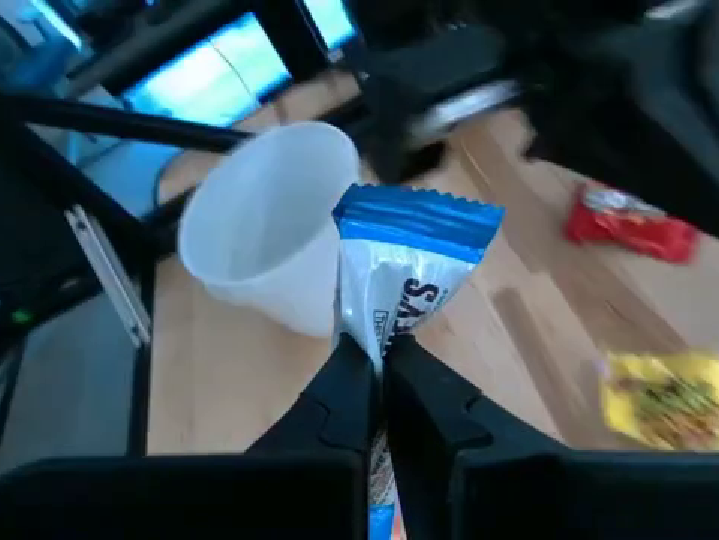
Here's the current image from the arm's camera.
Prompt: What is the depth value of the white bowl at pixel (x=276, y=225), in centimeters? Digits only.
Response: 42.4

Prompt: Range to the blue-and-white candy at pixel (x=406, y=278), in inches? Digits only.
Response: 3.7

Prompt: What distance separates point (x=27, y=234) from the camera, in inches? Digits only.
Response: 20.5

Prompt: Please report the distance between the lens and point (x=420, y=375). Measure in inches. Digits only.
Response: 3.2

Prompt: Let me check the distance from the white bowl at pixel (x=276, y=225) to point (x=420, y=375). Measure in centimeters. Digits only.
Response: 35.6

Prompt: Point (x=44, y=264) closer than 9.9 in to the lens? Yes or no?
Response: No

